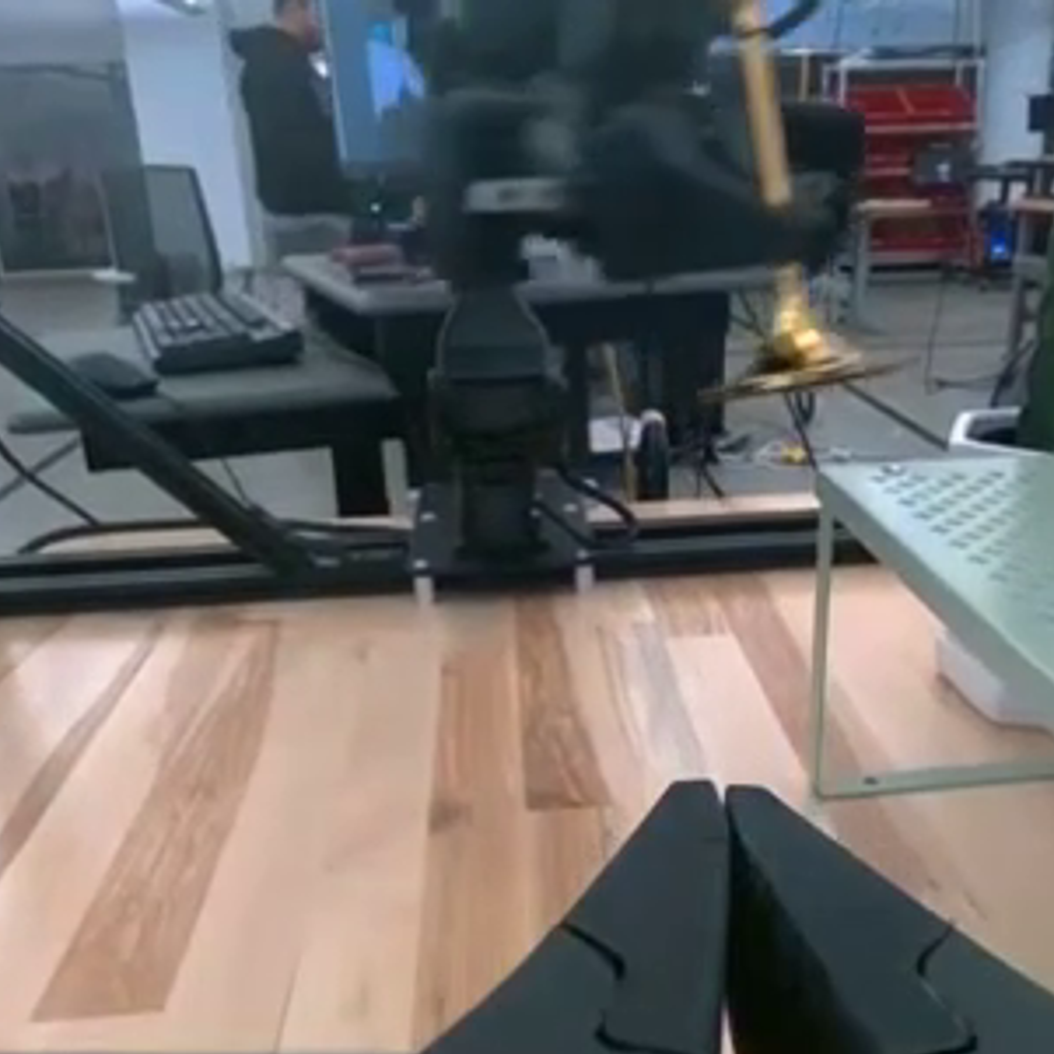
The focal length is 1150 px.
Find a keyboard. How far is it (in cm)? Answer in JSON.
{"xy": [211, 334], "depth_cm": 122.7}
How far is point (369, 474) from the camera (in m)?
1.152
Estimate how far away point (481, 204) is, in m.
0.395
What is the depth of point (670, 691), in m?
0.618
